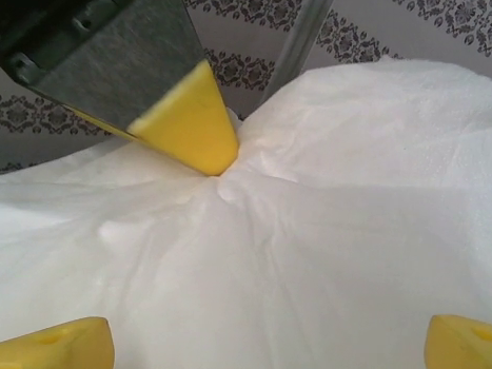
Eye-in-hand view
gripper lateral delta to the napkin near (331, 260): right by 2.3 cm
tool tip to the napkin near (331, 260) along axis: 5.4 cm
